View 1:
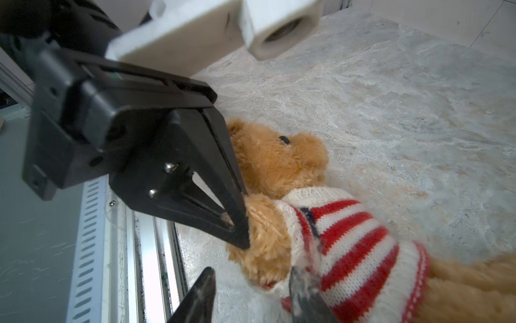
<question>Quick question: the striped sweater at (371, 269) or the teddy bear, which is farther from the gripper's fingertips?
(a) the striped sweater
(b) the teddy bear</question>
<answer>a</answer>
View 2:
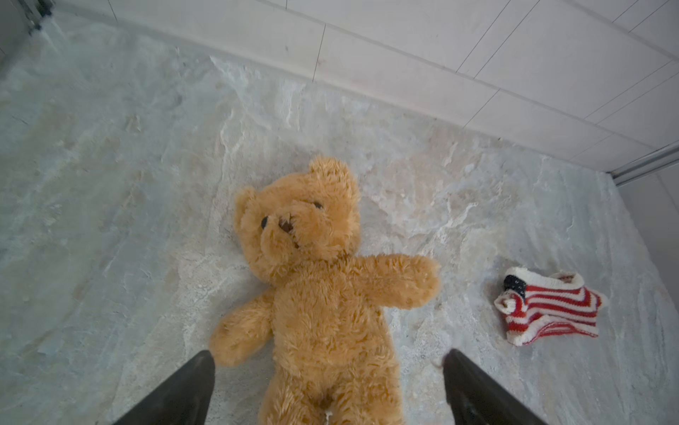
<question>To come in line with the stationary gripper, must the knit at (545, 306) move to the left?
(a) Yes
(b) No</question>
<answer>a</answer>
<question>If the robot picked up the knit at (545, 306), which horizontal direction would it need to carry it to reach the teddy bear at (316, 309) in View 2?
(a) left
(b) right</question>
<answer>a</answer>
